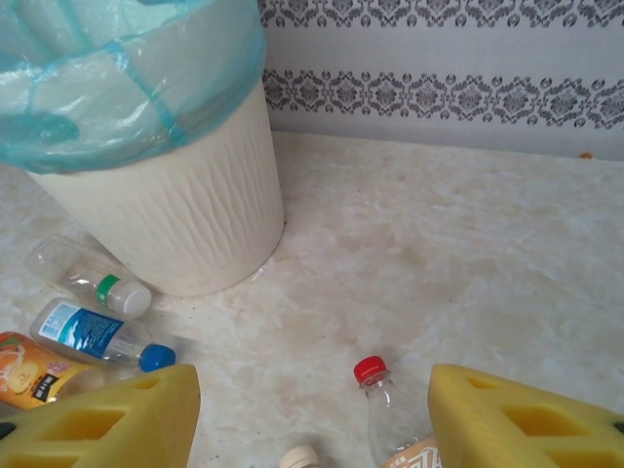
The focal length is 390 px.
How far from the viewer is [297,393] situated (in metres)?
0.38

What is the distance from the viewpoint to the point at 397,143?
604mm

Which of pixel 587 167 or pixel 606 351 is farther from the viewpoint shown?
pixel 587 167

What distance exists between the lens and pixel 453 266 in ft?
1.49

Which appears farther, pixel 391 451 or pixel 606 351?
pixel 606 351

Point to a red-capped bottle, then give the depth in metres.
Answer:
[375, 390], 0.360 metres

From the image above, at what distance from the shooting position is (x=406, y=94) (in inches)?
22.09

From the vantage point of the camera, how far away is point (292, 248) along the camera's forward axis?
0.50 m

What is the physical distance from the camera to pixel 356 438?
0.35 metres

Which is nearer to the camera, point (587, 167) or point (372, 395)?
point (372, 395)

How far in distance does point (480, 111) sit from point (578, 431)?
0.57 metres

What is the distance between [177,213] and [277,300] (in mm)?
164

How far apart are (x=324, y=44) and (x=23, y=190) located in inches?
21.71

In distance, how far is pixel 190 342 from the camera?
431 millimetres

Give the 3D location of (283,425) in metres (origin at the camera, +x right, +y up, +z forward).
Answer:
(-0.028, -0.179, 0.365)

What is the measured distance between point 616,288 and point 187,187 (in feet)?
1.50

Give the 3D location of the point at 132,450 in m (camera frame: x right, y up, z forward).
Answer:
(-0.029, -0.035, 0.062)

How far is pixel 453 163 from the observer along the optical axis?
1.844ft
